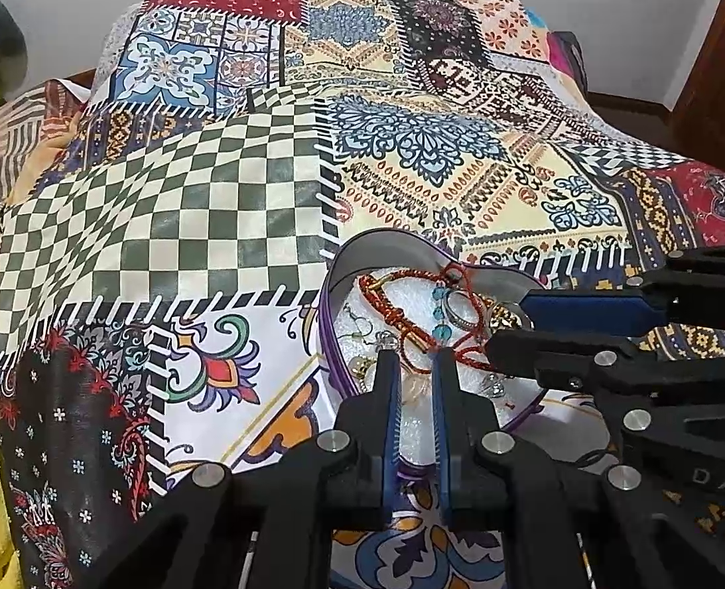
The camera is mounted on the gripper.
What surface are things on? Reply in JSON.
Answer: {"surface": "patchwork-patterned cover"}
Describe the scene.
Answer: A black gripper with blue-lined jaws is held over an open heart-shaped container with a purple rim, which holds red cord bracelets, turquoise beads and other small jewelry on a white lining. The container rests on a patchwork-patterned cover with checks, flowers and ornate motifs. A pale wall and some dark brown wood are visible in the background.
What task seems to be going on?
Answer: The gripper seems to be reaching to pick up or sort jewelry.
The heart-shaped tin at <345, 257> closer than 30 cm to the lens? Return a boolean.
Answer: True
